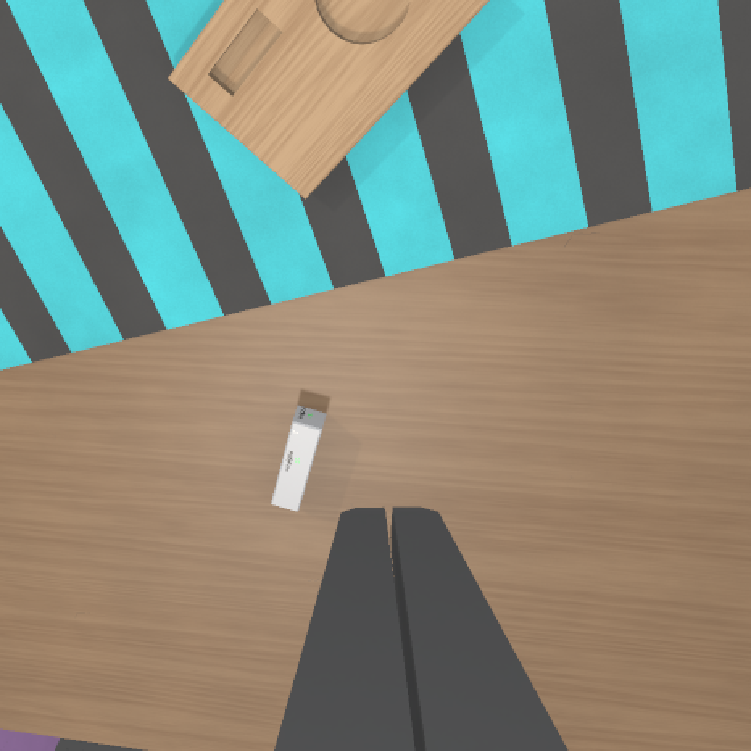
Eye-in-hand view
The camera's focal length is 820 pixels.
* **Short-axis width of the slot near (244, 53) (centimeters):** 1.3 centimeters
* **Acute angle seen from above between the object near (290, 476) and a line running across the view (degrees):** 75 deg
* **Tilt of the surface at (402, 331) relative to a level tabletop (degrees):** 0 deg
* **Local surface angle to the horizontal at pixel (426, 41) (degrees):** 0 deg
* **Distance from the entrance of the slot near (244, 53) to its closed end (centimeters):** 0.5 centimeters
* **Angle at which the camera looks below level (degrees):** 56 deg
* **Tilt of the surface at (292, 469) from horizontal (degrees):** 0 deg
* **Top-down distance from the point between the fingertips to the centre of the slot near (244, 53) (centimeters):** 7.6 centimeters
